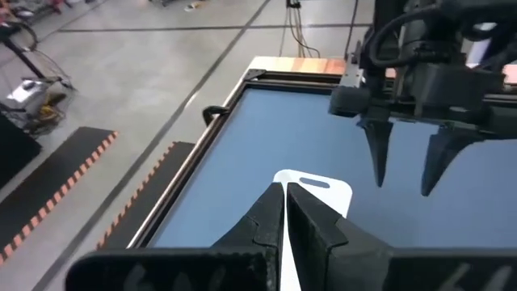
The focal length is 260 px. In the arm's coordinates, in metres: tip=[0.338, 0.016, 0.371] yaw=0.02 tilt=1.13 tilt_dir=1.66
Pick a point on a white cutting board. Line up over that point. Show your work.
White cutting board: pixel (318, 187)
Where the gripper would land: below the image
Error right in the image ≈ 0.047 m
Error up in the image ≈ 0.225 m
Image right, in the arm's axes = (cos(yaw), sin(yaw)) = (cos(0.02), sin(0.02)) = (1.000, 0.020)
Image up, in the arm's axes = (-sin(yaw), cos(yaw)) = (-0.020, 1.000)
Move = error right × image right + error up × image up = 0.047 × (1.000, 0.020) + 0.225 × (-0.020, 1.000) = (0.042, 0.226) m
New position = tip + move = (0.338, 0.016) + (0.042, 0.226) = (0.380, 0.242) m
Length of the move = √(0.042² + 0.226²) = 0.230 m
Lined up before moving (within 0.02 m)? 0.230 ≥ 0.02, so no
